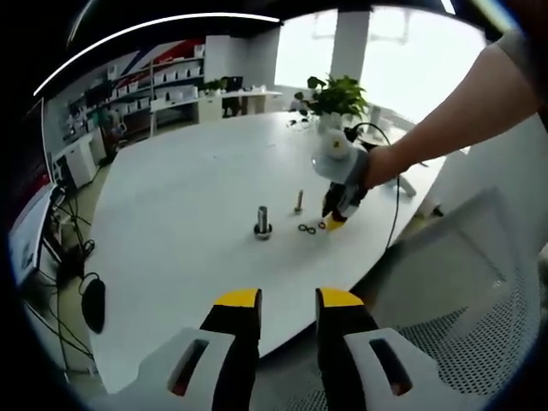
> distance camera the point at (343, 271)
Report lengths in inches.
12.1 inches.
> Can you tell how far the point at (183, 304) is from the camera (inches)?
9.1 inches.
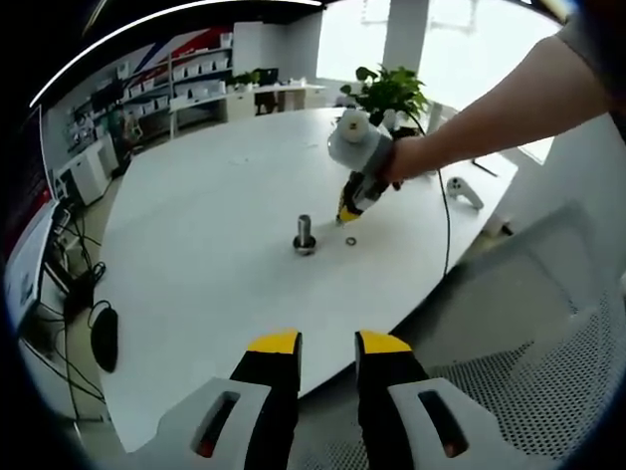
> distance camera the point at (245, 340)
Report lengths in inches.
9.6 inches.
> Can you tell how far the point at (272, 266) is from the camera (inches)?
13.0 inches.
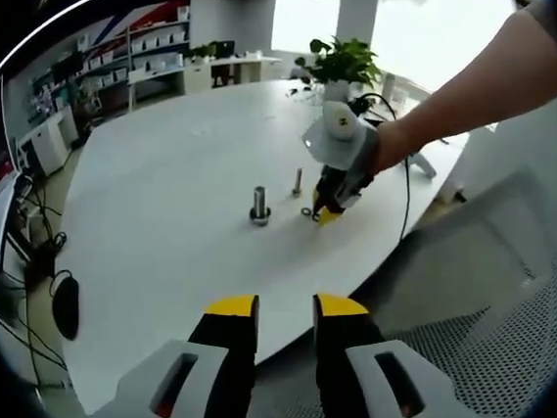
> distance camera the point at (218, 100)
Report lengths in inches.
33.6 inches.
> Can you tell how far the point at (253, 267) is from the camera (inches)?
11.7 inches.
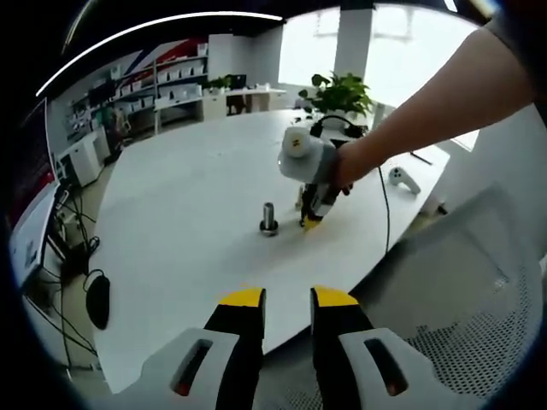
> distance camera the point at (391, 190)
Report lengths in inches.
20.4 inches.
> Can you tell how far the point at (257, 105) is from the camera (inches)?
131.1 inches.
